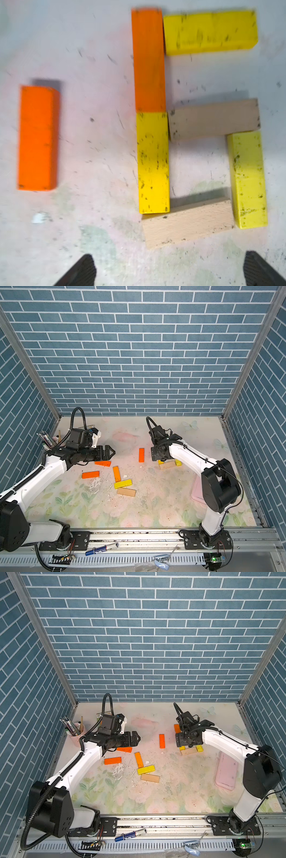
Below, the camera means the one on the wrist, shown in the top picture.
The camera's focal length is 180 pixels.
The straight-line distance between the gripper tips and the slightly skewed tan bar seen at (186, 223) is 0.084 m.
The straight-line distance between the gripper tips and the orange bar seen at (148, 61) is 0.153 m.
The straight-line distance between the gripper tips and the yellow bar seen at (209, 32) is 0.182 m.
